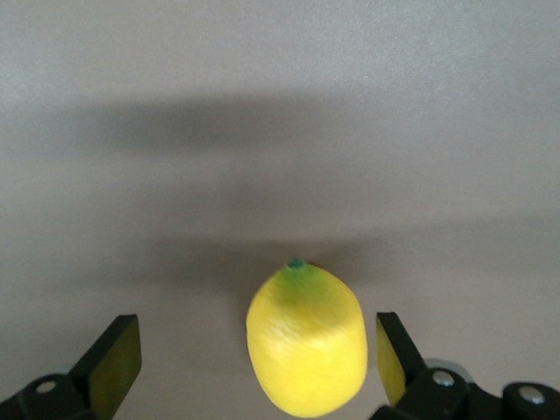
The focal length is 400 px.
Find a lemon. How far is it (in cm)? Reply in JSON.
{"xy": [304, 321], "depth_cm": 17.5}
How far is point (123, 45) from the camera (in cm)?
21.3
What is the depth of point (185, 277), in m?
0.24
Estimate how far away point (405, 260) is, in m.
0.23
